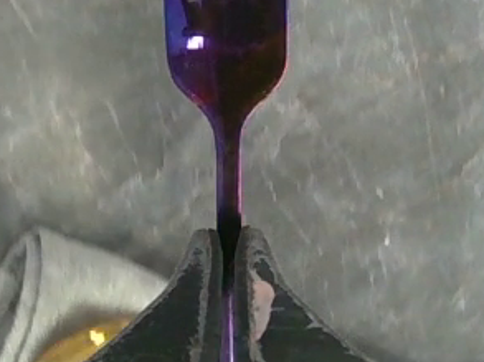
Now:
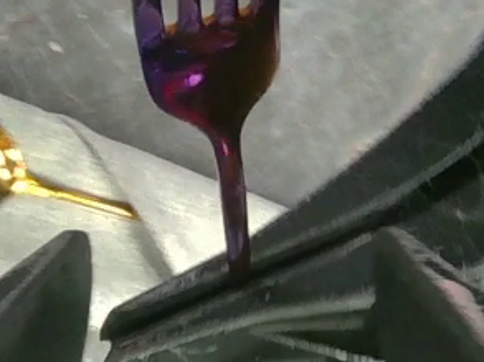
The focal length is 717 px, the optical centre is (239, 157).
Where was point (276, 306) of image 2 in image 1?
out of view
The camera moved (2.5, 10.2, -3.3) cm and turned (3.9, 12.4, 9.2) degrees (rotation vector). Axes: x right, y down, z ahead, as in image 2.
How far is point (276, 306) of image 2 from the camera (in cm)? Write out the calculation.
In image 1: out of view, so can't triangulate
Depth: about 16.7 cm
